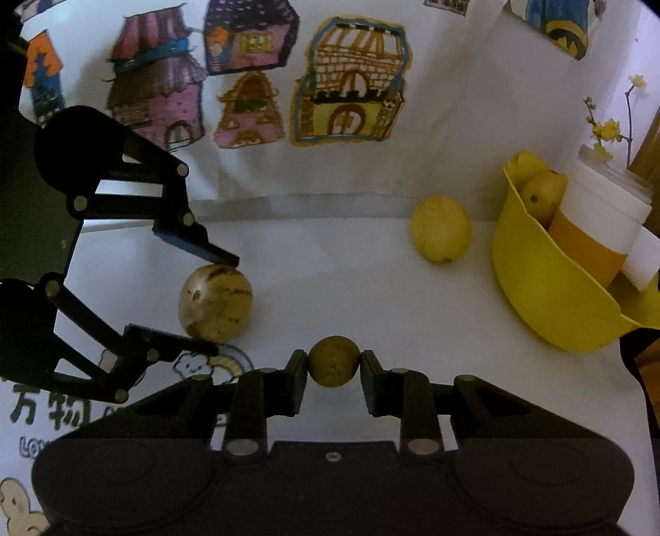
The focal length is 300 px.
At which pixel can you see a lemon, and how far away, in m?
[441,234], 0.246 m

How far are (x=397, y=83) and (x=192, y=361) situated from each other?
0.242 metres

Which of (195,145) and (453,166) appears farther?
(453,166)

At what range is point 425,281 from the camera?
0.844ft

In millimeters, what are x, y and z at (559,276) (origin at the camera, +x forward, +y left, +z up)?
(173, -158, 5)

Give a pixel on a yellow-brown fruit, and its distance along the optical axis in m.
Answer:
(542, 196), 0.231 m

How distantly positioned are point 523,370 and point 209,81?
1.047 ft

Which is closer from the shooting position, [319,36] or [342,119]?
[319,36]

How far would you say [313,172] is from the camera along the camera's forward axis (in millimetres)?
237

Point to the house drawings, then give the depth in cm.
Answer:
(350,82), 18.4 cm

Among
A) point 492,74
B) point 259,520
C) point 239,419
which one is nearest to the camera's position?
point 259,520

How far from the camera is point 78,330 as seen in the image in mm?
170

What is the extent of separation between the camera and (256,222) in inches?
10.44

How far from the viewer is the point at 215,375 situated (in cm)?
17.8

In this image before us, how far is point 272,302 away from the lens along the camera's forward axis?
21.9 cm

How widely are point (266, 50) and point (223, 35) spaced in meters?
0.031

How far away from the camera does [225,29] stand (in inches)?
5.26

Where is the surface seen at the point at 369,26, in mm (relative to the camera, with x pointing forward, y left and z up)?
(152, -24, 173)

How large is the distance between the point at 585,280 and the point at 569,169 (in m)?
0.230

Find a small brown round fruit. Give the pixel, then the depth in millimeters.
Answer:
(333, 366), 139 millimeters

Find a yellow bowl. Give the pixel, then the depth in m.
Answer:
(548, 297), 0.193 m

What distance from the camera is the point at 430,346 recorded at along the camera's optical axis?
21.8cm
